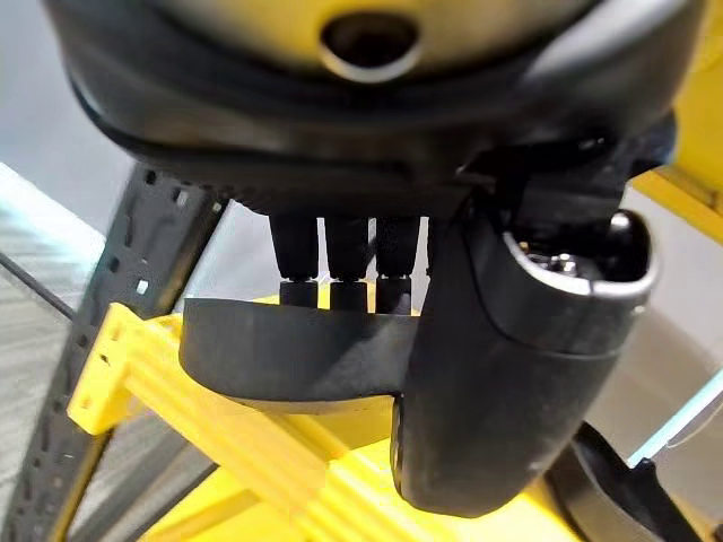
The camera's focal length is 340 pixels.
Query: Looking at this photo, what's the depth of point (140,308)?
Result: About 22.6 cm
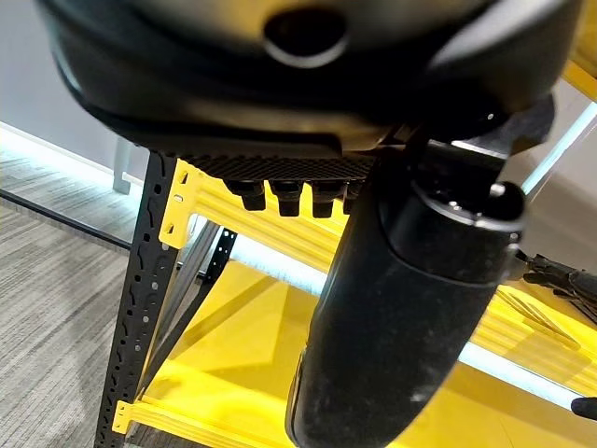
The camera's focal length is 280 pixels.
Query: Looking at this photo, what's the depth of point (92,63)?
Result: About 4.2 cm
